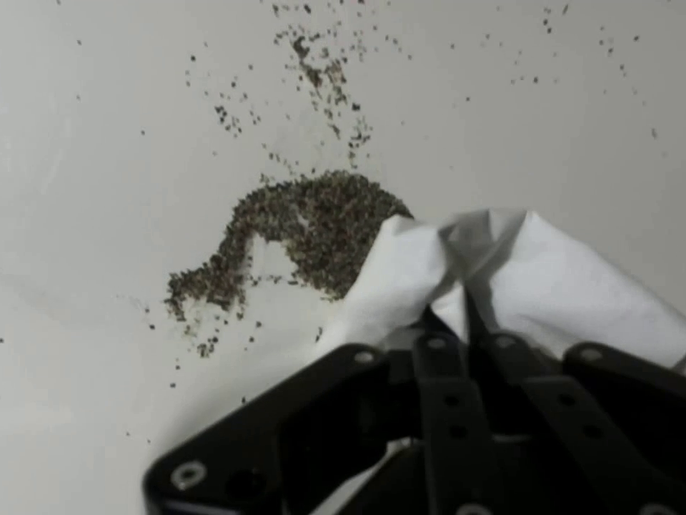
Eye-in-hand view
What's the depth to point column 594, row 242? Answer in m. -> 0.179 meters
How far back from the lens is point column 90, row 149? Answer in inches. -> 6.2 inches
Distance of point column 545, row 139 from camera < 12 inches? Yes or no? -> yes
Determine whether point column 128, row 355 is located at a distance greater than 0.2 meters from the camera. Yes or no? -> no
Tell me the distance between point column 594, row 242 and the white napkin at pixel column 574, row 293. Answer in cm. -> 4.6 centimeters
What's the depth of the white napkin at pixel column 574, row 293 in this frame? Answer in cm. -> 14.2 centimeters
